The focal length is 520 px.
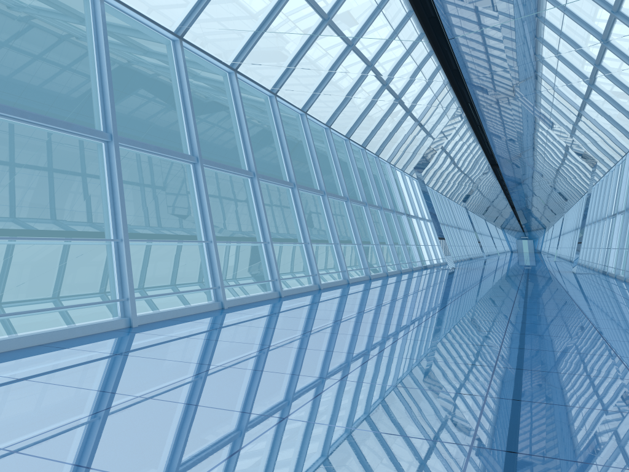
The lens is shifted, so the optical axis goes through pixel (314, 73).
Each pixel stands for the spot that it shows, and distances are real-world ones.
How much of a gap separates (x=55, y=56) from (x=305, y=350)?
55531 mm

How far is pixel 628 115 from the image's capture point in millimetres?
13537

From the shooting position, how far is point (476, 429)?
9.14 ft

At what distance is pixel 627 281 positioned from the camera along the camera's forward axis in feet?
50.9

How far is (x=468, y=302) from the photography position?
9157 millimetres

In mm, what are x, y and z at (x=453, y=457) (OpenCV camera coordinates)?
(646, 1781, 2415)

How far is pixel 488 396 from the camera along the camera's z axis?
134 inches

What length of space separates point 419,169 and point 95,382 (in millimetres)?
21113

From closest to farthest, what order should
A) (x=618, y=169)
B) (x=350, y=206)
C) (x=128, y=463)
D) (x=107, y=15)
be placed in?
(x=128, y=463), (x=350, y=206), (x=618, y=169), (x=107, y=15)

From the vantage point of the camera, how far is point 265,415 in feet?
9.73

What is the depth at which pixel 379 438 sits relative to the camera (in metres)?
2.64

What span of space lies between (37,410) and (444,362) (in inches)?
120

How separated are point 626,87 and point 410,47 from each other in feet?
20.5

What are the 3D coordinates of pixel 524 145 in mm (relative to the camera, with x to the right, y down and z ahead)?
(6104, 2097, 15134)

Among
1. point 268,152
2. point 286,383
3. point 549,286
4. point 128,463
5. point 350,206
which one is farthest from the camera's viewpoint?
point 268,152

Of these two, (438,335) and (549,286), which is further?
(549,286)

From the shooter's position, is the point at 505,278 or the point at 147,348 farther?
the point at 505,278

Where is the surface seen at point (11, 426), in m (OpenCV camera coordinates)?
(-1.58, 1.84, 2.71)

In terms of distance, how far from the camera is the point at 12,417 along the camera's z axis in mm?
2853

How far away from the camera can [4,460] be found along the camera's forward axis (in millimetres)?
2306

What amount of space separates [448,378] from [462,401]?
0.57 meters

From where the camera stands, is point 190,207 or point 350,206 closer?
point 350,206

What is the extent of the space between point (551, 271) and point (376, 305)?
52.1 ft
